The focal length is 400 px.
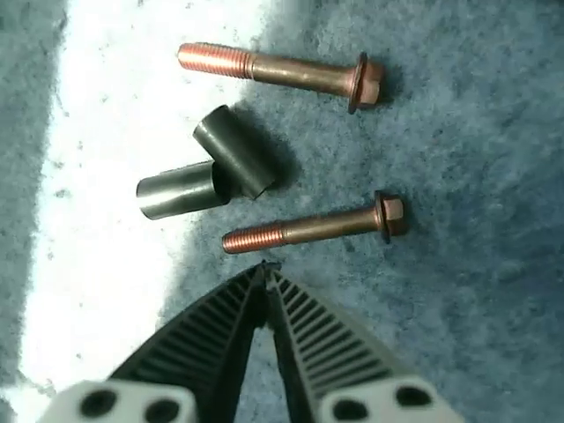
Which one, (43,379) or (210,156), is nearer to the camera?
(210,156)

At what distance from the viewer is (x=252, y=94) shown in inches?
5.98

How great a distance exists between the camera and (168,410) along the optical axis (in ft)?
0.23

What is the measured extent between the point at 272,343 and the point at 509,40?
151 mm

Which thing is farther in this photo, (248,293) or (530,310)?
(530,310)

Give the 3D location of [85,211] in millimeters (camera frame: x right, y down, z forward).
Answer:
(-89, 1, 181)

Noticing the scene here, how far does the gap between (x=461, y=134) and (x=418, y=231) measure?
3.9cm

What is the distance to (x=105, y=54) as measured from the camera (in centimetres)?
15.7

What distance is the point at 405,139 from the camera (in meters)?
0.15

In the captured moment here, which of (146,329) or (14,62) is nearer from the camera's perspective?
(14,62)

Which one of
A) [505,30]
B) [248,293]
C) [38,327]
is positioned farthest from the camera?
[38,327]

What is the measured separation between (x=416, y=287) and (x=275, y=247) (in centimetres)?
6.0

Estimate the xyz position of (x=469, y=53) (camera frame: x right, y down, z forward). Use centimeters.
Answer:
(6.3, -5.3, 13.4)

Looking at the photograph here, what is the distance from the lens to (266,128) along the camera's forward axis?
0.506 feet

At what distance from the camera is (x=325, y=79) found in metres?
0.14

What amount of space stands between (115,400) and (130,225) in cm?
11.7

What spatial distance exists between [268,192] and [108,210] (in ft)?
0.24

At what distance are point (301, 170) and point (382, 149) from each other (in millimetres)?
31

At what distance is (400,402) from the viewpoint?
0.235ft

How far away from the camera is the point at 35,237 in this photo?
0.19 meters

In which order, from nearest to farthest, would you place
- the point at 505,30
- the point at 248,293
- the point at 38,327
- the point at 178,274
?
the point at 248,293
the point at 505,30
the point at 178,274
the point at 38,327

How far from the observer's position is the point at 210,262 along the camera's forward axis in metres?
0.18

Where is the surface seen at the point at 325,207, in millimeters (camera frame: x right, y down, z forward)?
(18, -1, 160)
